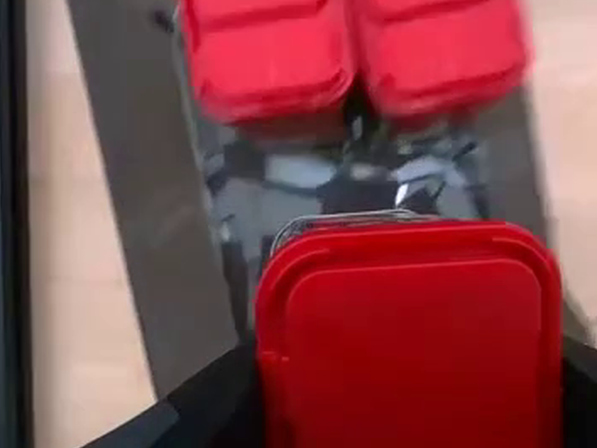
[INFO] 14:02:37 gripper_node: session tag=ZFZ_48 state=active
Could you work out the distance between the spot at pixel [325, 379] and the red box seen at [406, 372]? about 1.2 centimeters
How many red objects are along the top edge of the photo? Two red objects
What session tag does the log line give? The session tag in the log line is ZFZ_48.
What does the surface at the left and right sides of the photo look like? It is a pale, light wood-coloured surface.
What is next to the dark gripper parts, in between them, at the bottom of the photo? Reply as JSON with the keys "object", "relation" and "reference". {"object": "red rounded-corner object", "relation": "between", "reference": "dark gripper parts"}
